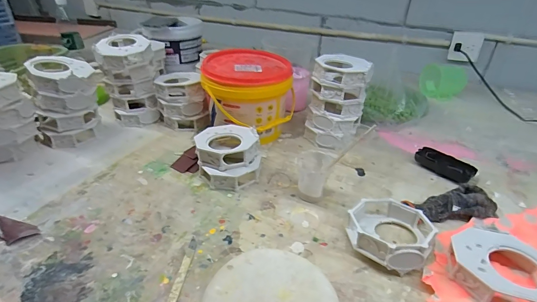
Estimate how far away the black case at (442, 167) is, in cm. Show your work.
Opposite edges: (415, 152), (473, 178)
Real size ≈ 12.9 cm
Size in the image = √((473 − 415)² + (178 − 152)²) = 64 px
Focal length ≈ 310 px
Distance = focal length × real size / size in the image = 310 × 12.9 / 64 = 62.5 cm
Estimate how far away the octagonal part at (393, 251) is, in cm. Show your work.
Opposite edges: (347, 210), (431, 252)
Real size ≈ 14.1 cm
Size in the image = √((431 − 347)² + (252 − 210)²) = 94 px
Distance = focal length × real size / size in the image = 310 × 14.1 / 94 = 46.5 cm
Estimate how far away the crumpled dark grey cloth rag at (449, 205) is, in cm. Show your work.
Opposite edges: (403, 203), (486, 192)
Real size ≈ 14.1 cm
Size in the image = √((486 − 403)² + (203 − 192)²) = 84 px
Distance = focal length × real size / size in the image = 310 × 14.1 / 84 = 52.0 cm
